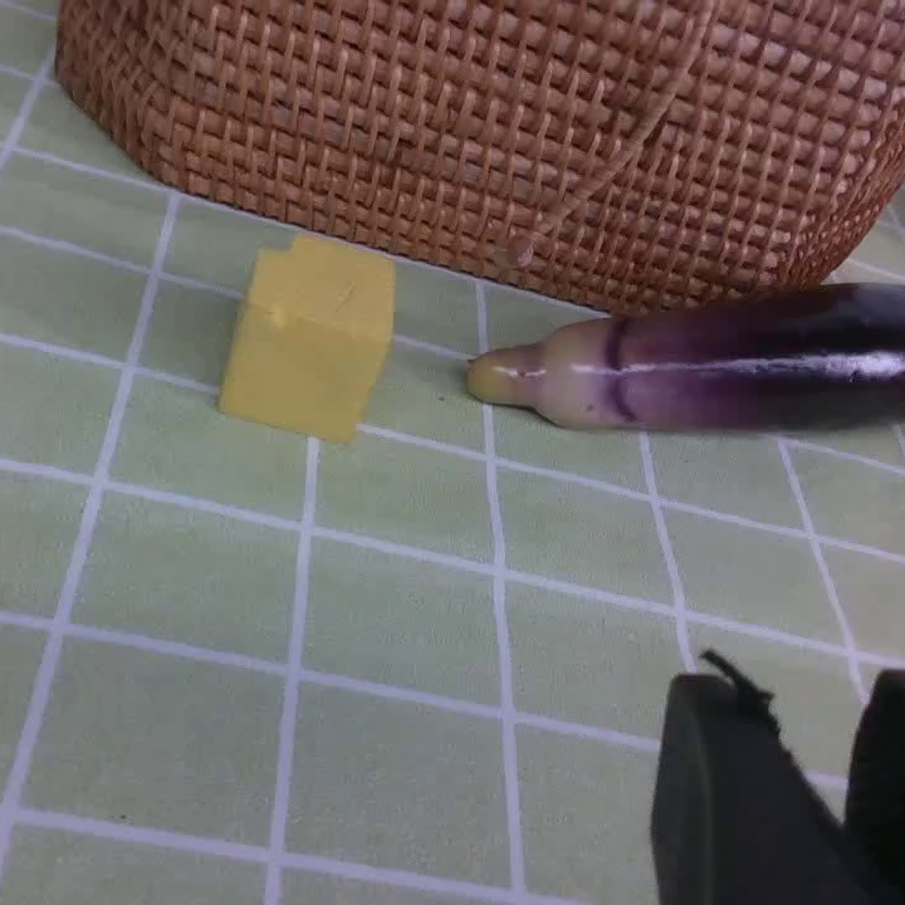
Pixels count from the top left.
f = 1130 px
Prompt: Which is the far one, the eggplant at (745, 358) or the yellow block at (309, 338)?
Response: The eggplant

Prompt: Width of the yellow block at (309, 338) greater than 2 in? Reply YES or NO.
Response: NO

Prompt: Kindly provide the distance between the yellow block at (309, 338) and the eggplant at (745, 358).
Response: 123 mm

